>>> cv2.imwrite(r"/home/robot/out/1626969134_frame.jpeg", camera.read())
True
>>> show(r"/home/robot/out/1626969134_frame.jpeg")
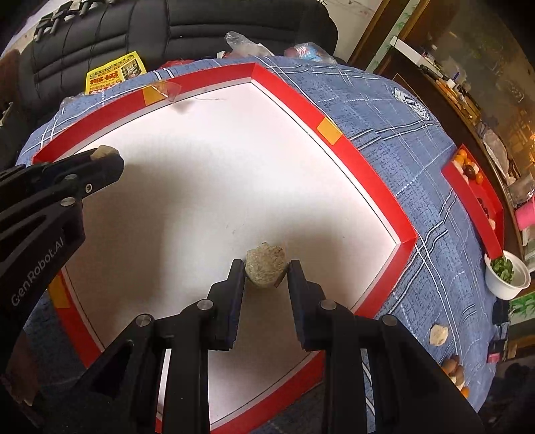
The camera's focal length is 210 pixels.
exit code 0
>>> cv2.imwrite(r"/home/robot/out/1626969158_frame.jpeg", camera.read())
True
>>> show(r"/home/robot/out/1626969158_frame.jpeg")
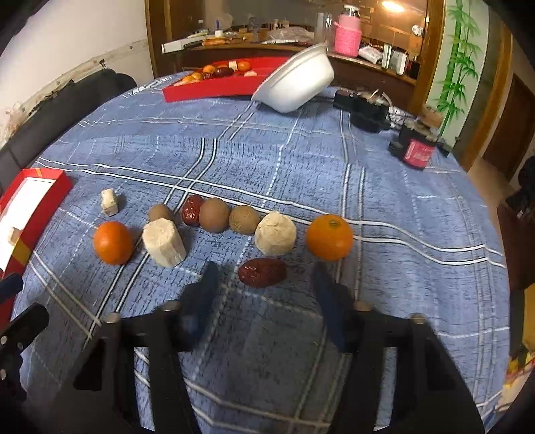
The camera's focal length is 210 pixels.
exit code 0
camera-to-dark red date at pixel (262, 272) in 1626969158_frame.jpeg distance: 0.123m
